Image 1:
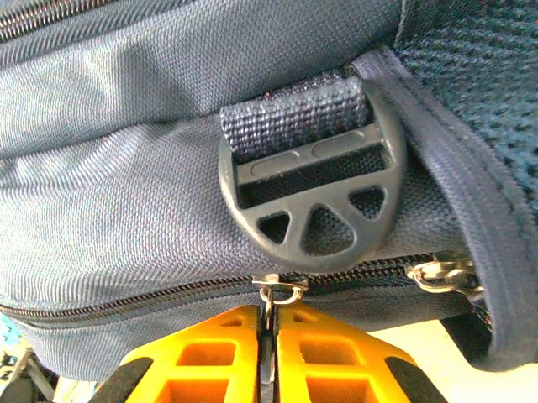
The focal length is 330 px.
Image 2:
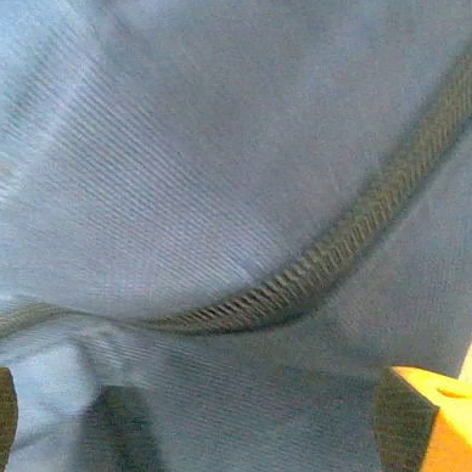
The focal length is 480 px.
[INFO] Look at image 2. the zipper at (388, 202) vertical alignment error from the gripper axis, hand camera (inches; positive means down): -1.0
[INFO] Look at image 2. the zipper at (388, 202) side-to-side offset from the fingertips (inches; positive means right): +1.8
